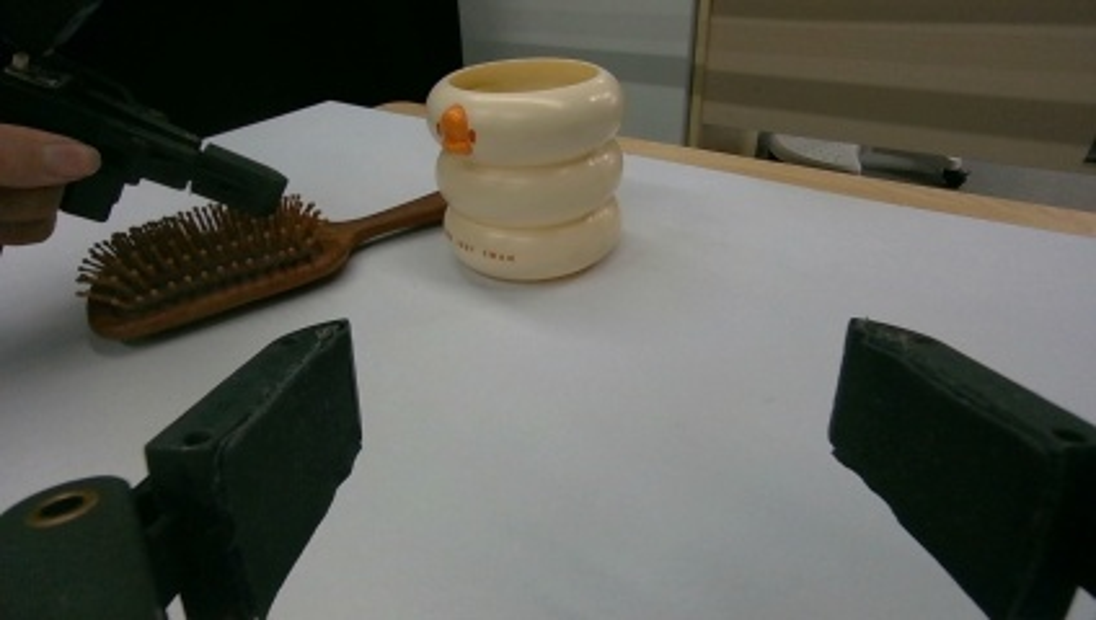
1. Before I do anything, I need to know how wide the cup is. Report lengths in inches. A rough figure will do.
4 in.
2. So how far away from us is the hairbrush in this picture? Report lengths in inches. A rough figure will do.
11 in.
